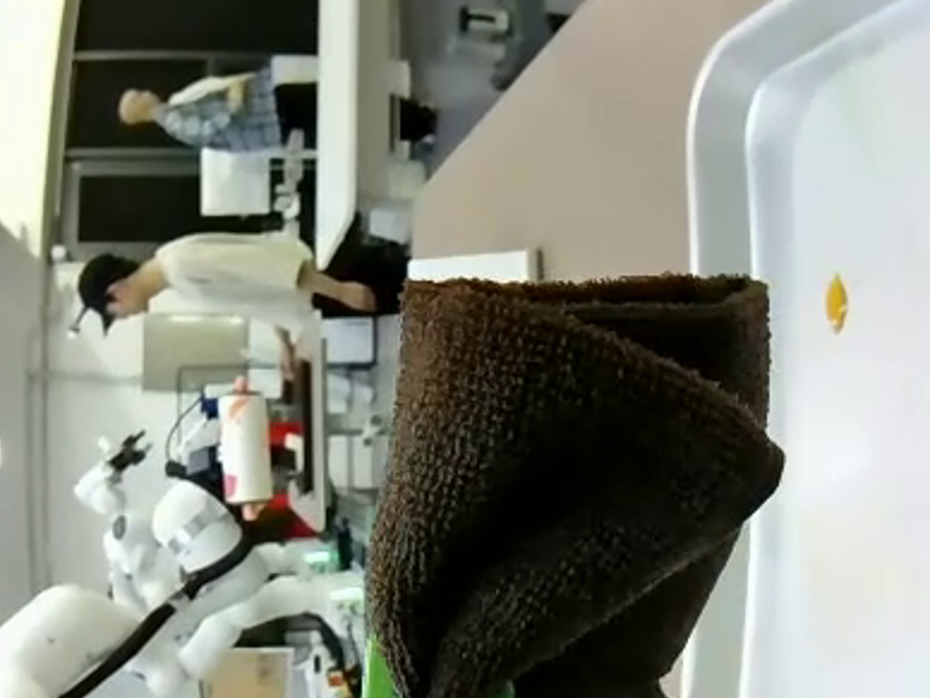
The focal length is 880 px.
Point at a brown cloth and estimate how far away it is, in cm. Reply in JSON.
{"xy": [583, 461], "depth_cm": 12.6}
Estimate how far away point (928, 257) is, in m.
0.276
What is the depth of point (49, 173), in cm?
490.1
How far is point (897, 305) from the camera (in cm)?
29.6
